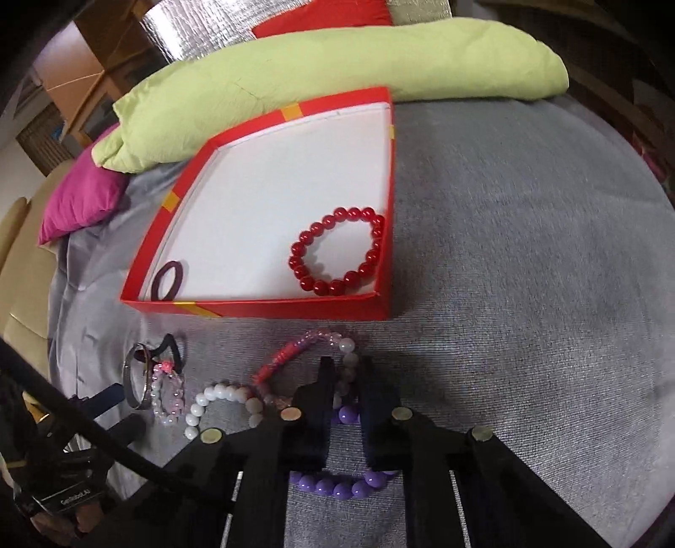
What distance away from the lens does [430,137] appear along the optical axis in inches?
7.98

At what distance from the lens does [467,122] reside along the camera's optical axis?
203 millimetres

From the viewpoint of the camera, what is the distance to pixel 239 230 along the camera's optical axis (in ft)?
0.672

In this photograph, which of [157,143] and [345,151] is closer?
[345,151]

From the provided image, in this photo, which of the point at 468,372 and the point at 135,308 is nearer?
the point at 468,372

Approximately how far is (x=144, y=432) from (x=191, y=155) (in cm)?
42.1

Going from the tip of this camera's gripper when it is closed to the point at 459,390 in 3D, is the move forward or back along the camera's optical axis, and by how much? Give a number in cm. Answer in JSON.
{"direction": "back", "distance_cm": 1.9}

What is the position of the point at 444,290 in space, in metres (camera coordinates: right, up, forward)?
(0.056, 0.004, 0.136)

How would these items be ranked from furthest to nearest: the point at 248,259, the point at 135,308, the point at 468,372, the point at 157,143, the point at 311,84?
the point at 157,143, the point at 311,84, the point at 135,308, the point at 248,259, the point at 468,372

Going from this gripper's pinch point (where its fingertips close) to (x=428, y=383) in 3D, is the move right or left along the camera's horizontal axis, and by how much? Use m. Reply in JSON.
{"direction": "right", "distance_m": 0.041}

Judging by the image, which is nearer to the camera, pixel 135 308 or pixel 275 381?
pixel 275 381

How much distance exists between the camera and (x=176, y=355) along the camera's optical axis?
0.523 feet

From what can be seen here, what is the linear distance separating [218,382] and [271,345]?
48 mm

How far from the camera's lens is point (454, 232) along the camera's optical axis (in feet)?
0.494

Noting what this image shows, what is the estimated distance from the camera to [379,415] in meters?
0.080

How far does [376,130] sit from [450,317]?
0.198 meters

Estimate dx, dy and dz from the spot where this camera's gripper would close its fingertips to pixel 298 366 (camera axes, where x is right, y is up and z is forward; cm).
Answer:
(-2.5, -0.2, 1.0)

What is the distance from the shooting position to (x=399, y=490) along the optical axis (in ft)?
0.317

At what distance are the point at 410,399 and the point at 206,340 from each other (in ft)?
0.469

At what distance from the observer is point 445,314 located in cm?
12.9

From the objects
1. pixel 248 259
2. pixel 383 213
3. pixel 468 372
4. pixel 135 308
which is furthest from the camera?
pixel 135 308

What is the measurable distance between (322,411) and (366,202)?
0.463ft

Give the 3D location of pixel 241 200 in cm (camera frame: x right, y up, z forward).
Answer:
(-9.8, 9.3, 22.6)

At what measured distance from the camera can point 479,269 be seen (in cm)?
13.5

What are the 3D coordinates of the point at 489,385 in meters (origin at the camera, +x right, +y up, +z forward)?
(0.072, -0.043, 0.106)

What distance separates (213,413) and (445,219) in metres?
0.198

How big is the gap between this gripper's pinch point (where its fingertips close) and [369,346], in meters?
0.017
